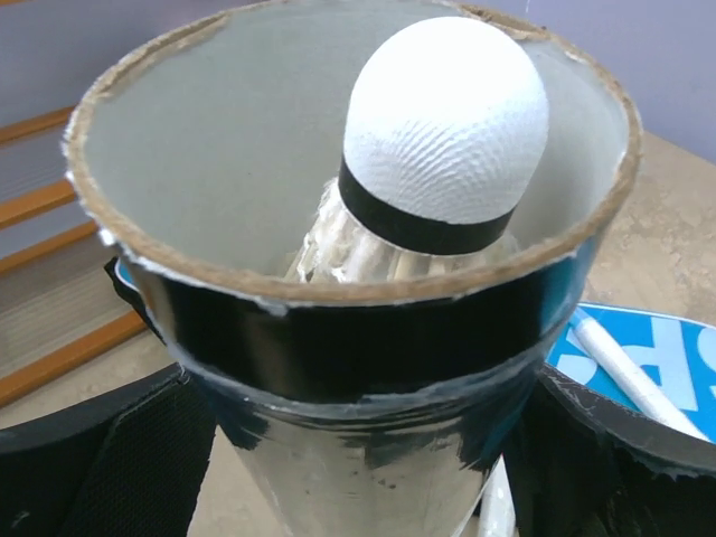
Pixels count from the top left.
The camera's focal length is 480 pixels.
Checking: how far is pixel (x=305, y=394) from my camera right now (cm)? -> 6.7 cm
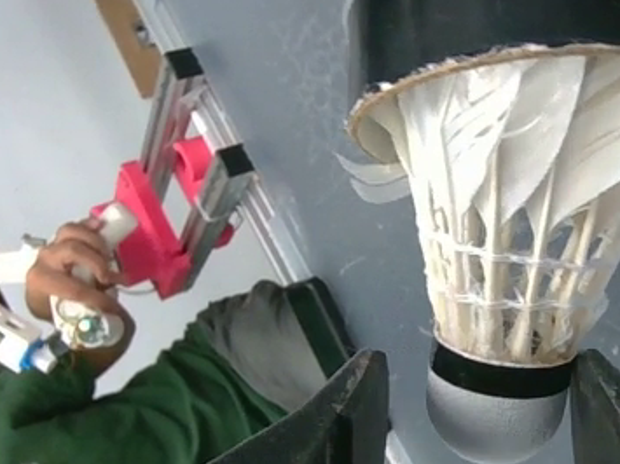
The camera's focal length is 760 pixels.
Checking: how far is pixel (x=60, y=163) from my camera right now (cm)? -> 272.1 cm
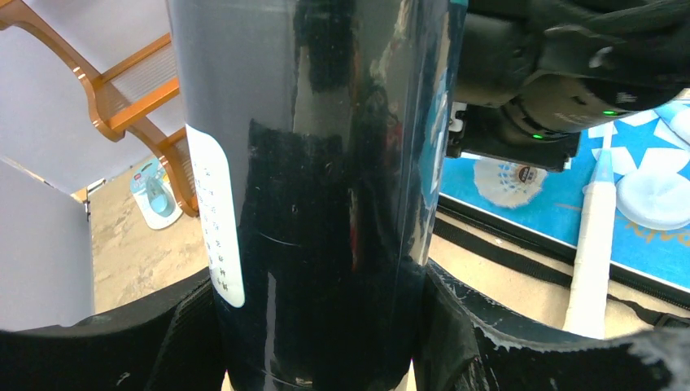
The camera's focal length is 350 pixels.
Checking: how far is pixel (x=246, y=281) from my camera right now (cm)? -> 8.2 cm
